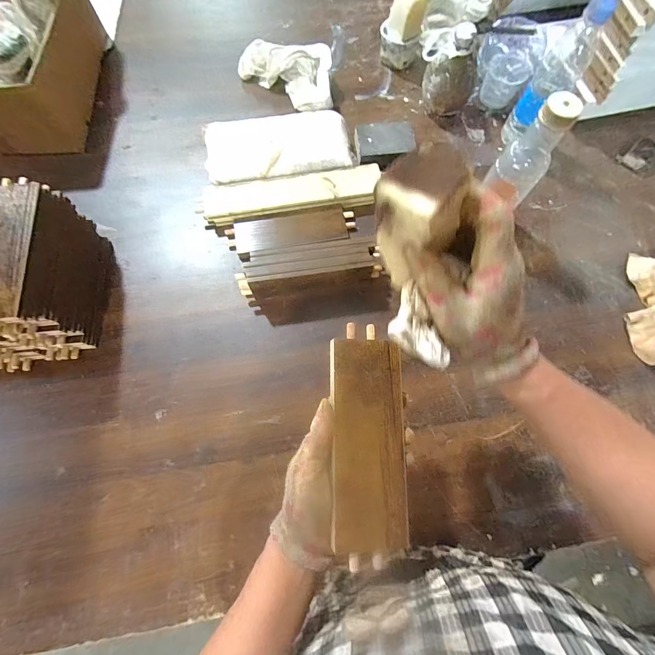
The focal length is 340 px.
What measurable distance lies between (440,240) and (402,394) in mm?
146

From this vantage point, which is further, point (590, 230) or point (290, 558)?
point (590, 230)

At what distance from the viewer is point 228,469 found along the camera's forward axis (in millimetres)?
451

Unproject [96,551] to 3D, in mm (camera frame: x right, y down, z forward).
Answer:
(-281, 273, 416)

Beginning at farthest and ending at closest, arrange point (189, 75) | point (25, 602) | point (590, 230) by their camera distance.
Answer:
point (189, 75) → point (590, 230) → point (25, 602)

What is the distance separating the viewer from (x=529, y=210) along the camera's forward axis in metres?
0.574

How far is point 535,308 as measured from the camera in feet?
1.722

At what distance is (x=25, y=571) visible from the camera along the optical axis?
0.411 meters

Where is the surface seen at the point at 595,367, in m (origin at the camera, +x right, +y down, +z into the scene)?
(0.391, 0.058, 0.499)

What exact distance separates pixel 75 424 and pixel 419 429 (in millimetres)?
466

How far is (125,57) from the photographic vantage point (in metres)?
0.655

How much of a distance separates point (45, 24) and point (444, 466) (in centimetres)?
86.4

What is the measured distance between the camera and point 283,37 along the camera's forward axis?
0.678 m

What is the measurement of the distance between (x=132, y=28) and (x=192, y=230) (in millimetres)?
489

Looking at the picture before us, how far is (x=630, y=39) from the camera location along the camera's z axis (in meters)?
0.492

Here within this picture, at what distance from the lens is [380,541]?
0.286 m

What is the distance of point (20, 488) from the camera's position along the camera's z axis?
1.446ft

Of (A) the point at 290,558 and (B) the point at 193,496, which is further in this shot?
(B) the point at 193,496

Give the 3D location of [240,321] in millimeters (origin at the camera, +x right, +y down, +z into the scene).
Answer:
(-131, -9, 512)

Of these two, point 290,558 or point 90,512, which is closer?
point 290,558

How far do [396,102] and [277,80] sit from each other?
22.5 centimetres

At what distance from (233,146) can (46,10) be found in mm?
334

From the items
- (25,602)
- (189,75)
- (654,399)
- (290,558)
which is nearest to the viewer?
(290,558)
